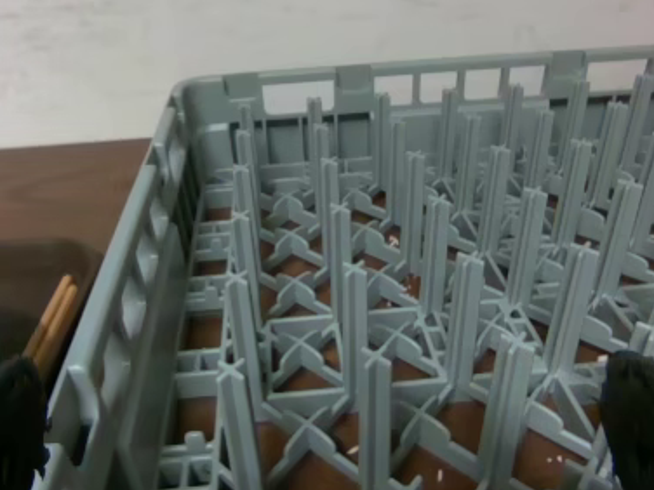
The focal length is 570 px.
- I need the distance from the fingertips to the brown tray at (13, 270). Give it in m. Number only.
= 0.386
